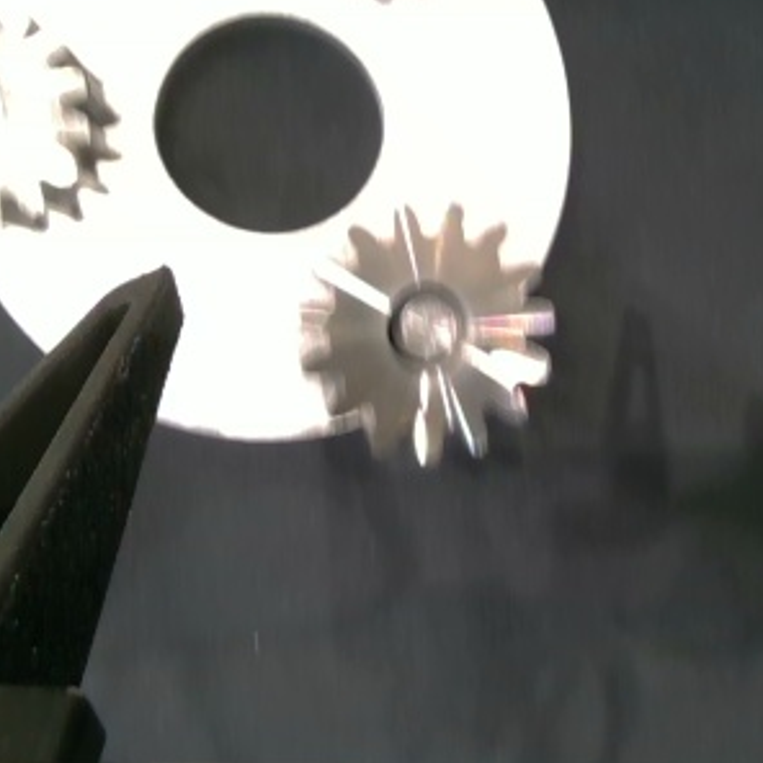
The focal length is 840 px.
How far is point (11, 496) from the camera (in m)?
0.09
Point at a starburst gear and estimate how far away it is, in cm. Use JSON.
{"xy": [426, 357], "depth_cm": 16.4}
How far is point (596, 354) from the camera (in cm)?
21.1
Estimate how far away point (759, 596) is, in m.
0.22
